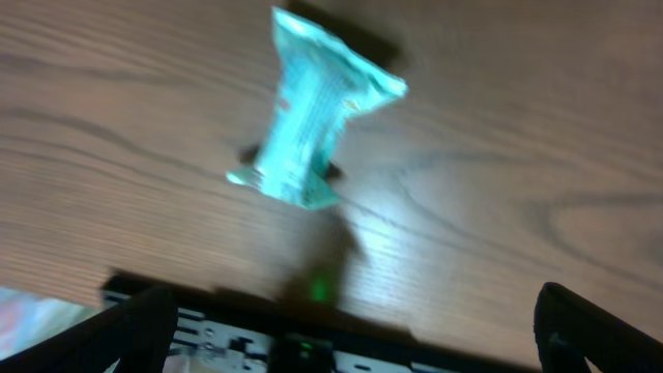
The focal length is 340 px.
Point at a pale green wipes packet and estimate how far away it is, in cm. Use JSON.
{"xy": [335, 87], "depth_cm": 18.8}
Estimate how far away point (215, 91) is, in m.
0.24
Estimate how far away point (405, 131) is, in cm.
23.3
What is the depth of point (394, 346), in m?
0.32
